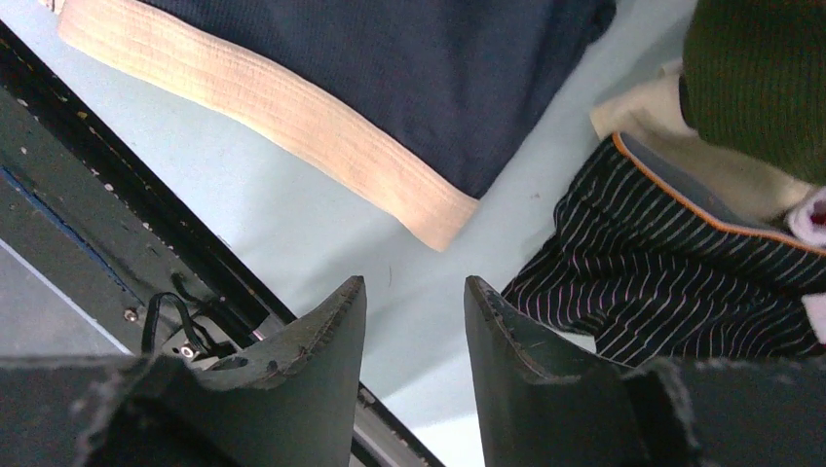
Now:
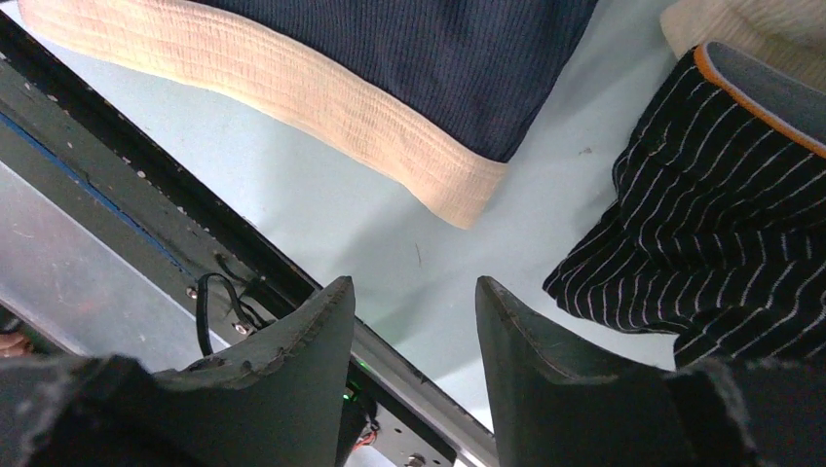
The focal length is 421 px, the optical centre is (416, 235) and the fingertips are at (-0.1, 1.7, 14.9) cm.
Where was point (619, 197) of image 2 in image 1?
[559, 229]
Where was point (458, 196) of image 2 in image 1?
[440, 223]
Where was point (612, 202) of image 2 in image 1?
[551, 234]
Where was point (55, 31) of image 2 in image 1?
[99, 48]
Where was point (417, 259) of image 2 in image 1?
[388, 278]
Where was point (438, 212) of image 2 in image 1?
[421, 236]
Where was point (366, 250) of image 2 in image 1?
[336, 272]
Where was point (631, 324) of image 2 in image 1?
[569, 322]
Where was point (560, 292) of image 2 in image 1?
[514, 300]
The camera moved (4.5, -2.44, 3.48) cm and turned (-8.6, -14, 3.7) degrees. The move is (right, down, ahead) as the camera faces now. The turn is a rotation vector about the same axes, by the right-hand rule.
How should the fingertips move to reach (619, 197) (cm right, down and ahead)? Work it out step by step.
Match in image 1: (559, 229)
Lens distortion: small
Corrected for the turn = (559, 229) rotated by (8.6, 14, -3.7) degrees = (688, 146)
Disparity in x = 688 - 619 = 69 px
Pixels from centre = 688 - 416 = 272 px
Depth = (focal length * move right - pixels from centre * move ahead) / disparity = (421 * 4.5 - 272 * 3.48) / 69 = (1894.5 - 946.56) / 69 = 947.94 / 69 = 13.7 cm
Right of the camera = (x - centre x) * depth / focal length = (619 - 416) * 13.7 / 421 = 6.6 cm
Down from the camera = (y - centre y) * depth / focal length = (197 - 235) * 13.7 / 421 = -1.2 cm
Offset = (right, down, depth) - fingertips = (6.6, -1.2, 13.7) - (-0.1, 1.7, 14.9) = (6.7, -2.9, -1.2) cm
Is that point where the fingertips would close? no
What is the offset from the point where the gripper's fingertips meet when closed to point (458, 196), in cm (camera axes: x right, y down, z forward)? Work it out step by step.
Match in image 1: (440, 223)
Lens distortion: small
Corrected for the turn = (440, 223) rotated by (8.6, 14, -3.7) degrees = (545, 152)
Disparity in x = 545 - 458 = 87 px
Pixels from centre = 545 - 416 = 129 px
Depth = (focal length * move right - pixels from centre * move ahead) / disparity = (421 * 4.5 - 129 * 3.48) / 87 = (1894.5 - 448.92) / 87 = 1445.58 / 87 = 16.6 cm
Right of the camera = (x - centre x) * depth / focal length = (458 - 416) * 16.6 / 421 = 1.7 cm
Down from the camera = (y - centre y) * depth / focal length = (196 - 235) * 16.6 / 421 = -1.5 cm
Offset = (right, down, depth) - fingertips = (1.7, -1.5, 16.6) - (-0.1, 1.7, 14.9) = (1.8, -3.2, 1.7) cm
Is that point where the fingertips would close? no
